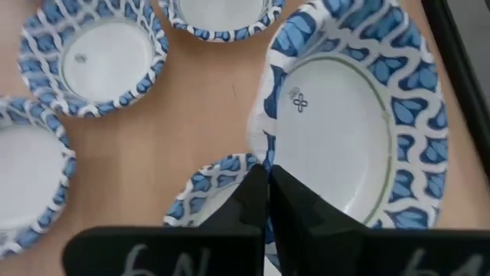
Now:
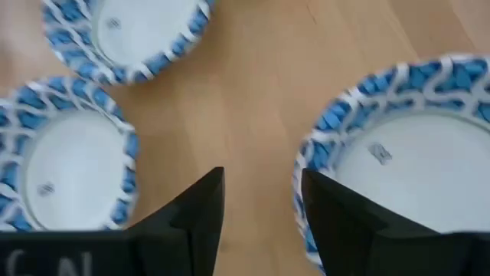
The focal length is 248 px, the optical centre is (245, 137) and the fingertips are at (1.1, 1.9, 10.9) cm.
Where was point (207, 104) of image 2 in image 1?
[141, 145]
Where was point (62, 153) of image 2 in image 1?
[5, 158]
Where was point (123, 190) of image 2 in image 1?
[53, 201]
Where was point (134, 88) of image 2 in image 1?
[83, 121]
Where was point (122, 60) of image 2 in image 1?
[81, 93]
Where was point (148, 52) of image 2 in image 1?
[104, 91]
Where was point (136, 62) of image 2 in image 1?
[91, 101]
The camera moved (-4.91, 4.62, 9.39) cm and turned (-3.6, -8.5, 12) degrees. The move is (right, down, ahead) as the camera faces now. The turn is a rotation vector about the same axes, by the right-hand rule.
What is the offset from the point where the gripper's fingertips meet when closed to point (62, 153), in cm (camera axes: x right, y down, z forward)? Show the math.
In image 1: (5, 158)
Lens distortion: small
Corrected for the turn = (5, 158) rotated by (3.6, 8.5, -12) degrees = (76, 181)
Disparity in y = 181 - 153 = 28 px
Pixels from centre = 181 - 137 = 44 px
Depth = (focal length * move down - pixels from centre * move ahead) / disparity = (248 * 4.62 - 44 * 9.39) / 28 = (1145.76 - 413.16) / 28 = 732.6 / 28 = 26.2 cm
Right of the camera ~ -19.6 cm
Down from the camera ~ 1.7 cm
From the fingertips = (right, down, depth) - fingertips = (-19.6, 1.7, 26.2) - (1.1, 1.9, 10.9) = (-20.7, -0.2, 15.3) cm
Is that point where the fingertips would close? no
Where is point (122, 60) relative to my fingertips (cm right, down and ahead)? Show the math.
In image 1: (81, 93)
Lens distortion: small
Corrected for the turn = (81, 93) rotated by (3.6, 8.5, -12) degrees = (122, 110)
Disparity in y = 110 - 60 = 50 px
Pixels from centre = 110 - 137 = -27 px
Depth = (focal length * move down - pixels from centre * move ahead) / disparity = (248 * 4.62 - (-27) * 9.39) / 50 = (1145.76 - (-253.53)) / 50 = 1399.29 / 50 = 28.0 cm
Right of the camera = (x - centre x) * depth / focal length = (122 - 245) * 28.0 / 248 = -13.9 cm
Down from the camera = (y - centre y) * depth / focal length = (60 - 137) * 28.0 / 248 = -8.7 cm
From the fingertips = (right, down, depth) - fingertips = (-13.9, -8.7, 28.0) - (1.1, 1.9, 10.9) = (-15.0, -10.6, 17.1) cm
Is that point where the fingertips would close? no
